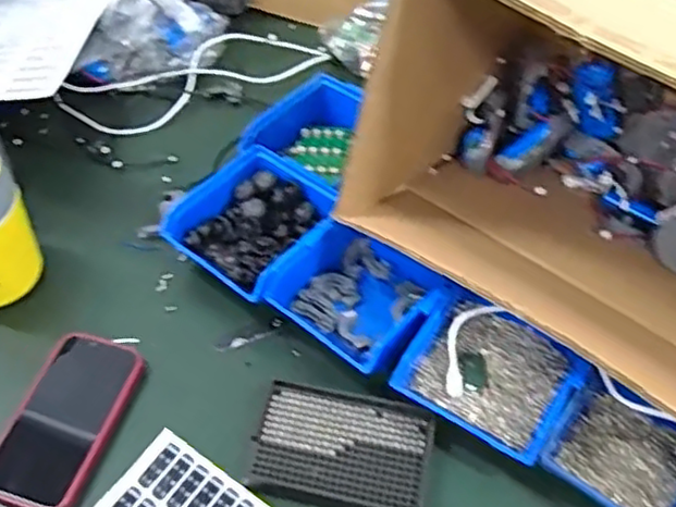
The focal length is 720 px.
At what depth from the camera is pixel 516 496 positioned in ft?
1.774

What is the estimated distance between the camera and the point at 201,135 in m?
0.812

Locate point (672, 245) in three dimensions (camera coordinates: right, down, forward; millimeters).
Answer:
(288, -5, 646)

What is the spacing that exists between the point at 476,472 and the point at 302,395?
14.8cm

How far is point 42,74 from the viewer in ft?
2.410

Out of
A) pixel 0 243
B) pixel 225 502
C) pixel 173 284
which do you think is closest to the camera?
pixel 225 502

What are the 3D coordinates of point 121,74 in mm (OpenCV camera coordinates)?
(-257, -210, 840)

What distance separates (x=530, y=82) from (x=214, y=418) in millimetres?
407

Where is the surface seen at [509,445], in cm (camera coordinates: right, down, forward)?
(12.8, 14.5, 54.1)

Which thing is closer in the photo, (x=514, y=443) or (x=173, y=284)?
(x=514, y=443)

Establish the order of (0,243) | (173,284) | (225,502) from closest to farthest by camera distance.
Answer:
(225,502), (0,243), (173,284)

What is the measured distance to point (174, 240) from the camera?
0.646 m

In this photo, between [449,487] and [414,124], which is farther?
[414,124]

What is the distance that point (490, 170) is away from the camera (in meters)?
0.696

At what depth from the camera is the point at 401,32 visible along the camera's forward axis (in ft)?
1.680

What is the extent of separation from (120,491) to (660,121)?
573 millimetres

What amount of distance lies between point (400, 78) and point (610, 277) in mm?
242

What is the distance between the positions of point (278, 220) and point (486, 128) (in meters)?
0.211

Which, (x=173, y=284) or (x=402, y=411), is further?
(x=173, y=284)

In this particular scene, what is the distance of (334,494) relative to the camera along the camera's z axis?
530 mm

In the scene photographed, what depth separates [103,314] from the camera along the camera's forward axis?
2.095ft

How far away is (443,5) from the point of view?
523mm

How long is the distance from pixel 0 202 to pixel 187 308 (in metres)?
0.182
